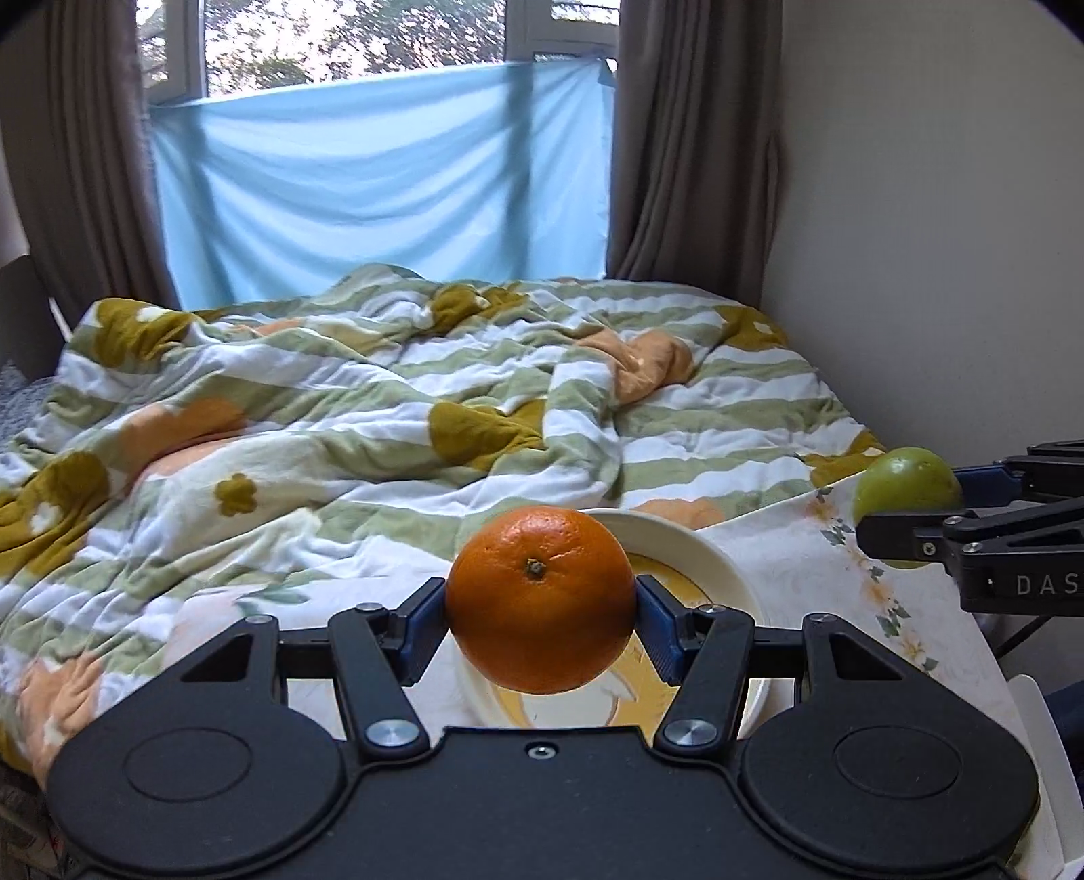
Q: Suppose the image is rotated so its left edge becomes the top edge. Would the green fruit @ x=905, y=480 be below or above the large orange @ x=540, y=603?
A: below
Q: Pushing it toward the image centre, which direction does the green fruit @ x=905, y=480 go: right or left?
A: left
